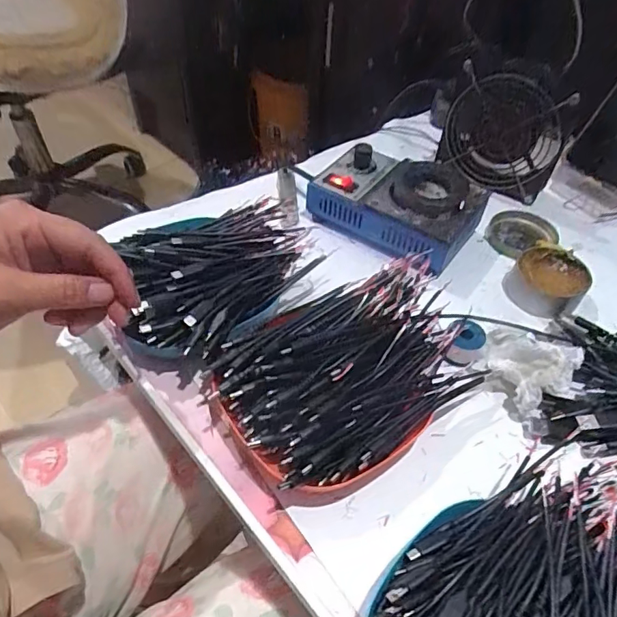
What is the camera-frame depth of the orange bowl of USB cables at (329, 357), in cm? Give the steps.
Edges: (238, 436), (455, 327)
Actual size across the line of sight ≈ 17.3 cm
Size in pixels = √((455 − 238)² + (436 − 327)²) = 243 px
Focal length ≈ 510 px
Depth = focal length × actual size / size in pixels = 510 × 17.3 / 243 = 36.3 cm
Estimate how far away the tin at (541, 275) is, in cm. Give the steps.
Edges: (516, 260), (579, 304)
Actual size across the line of sight ≈ 6.9 cm
Size in pixels = √((579 − 516)² + (304 − 260)²) = 77 px
Depth = focal length × actual size / size in pixels = 510 × 6.9 / 77 = 45.7 cm
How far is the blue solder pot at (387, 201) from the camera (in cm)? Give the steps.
Edges: (324, 169), (470, 236)
Actual size across the line of sight ≈ 15.7 cm
Size in pixels = √((470 − 324)² + (236 − 169)²) = 161 px
Depth = focal length × actual size / size in pixels = 510 × 15.7 / 161 = 49.7 cm
